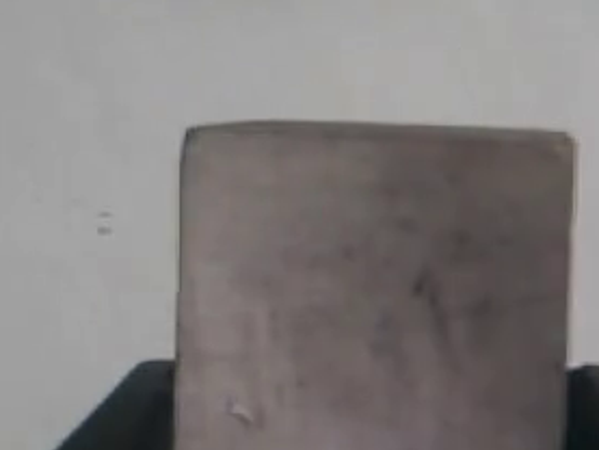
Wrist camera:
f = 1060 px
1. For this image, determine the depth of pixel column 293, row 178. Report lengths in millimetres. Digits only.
103
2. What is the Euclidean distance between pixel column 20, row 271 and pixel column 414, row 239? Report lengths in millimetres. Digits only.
129
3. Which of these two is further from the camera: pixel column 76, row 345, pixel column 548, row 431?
pixel column 76, row 345
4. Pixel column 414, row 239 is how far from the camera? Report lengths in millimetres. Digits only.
102
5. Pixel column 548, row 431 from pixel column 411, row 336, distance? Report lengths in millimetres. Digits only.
16
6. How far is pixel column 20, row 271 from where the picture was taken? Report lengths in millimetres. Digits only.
213
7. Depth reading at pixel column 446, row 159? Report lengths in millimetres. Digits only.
101
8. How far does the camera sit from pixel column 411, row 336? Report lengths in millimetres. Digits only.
103
